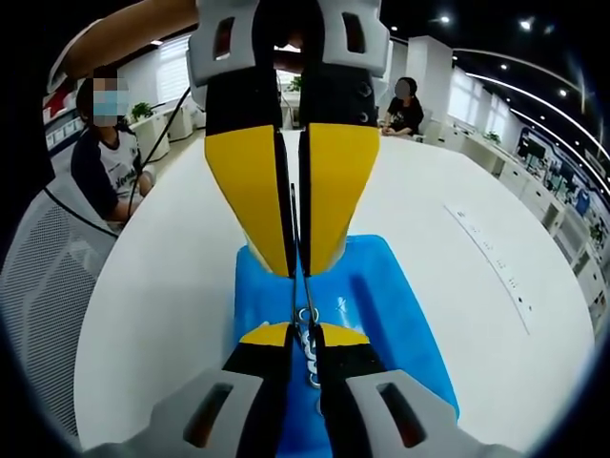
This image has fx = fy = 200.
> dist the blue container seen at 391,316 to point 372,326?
0.023 meters
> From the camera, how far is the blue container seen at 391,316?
0.139 meters
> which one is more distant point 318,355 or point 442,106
point 442,106
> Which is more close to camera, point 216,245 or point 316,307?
point 316,307
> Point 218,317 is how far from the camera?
0.155 meters
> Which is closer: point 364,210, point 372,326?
point 372,326
